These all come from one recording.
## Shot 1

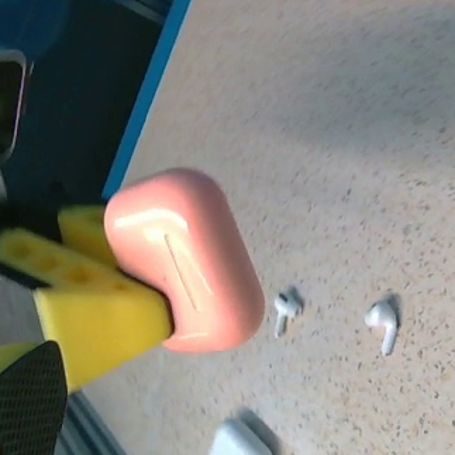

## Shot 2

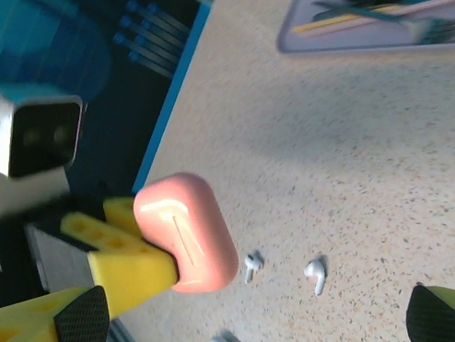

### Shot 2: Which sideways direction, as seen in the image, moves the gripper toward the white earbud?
right

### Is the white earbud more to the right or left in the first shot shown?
right

